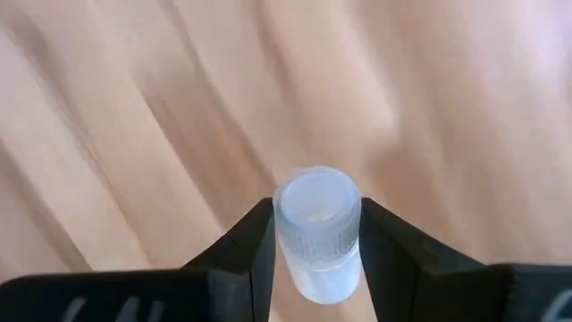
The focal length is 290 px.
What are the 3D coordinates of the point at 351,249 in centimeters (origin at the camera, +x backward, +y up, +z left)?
(-10.4, -3.2, -2.1)

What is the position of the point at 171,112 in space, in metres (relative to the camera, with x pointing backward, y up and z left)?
(-0.171, 0.028, 0.072)

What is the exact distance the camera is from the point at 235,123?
0.172 m

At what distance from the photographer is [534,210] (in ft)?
0.591

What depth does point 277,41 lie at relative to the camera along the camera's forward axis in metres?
0.167

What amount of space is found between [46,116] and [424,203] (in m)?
0.234

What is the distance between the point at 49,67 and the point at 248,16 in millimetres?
119

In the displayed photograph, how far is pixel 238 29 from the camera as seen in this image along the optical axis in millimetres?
166

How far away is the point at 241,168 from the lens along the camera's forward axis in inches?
6.92

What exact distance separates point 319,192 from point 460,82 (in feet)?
0.426

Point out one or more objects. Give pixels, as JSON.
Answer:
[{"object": "clear bottle", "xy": [318, 223]}]

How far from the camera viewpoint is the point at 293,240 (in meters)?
0.098

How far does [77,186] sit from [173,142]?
66 mm

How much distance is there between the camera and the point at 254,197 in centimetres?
17.8

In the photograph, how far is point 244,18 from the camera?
6.50 inches
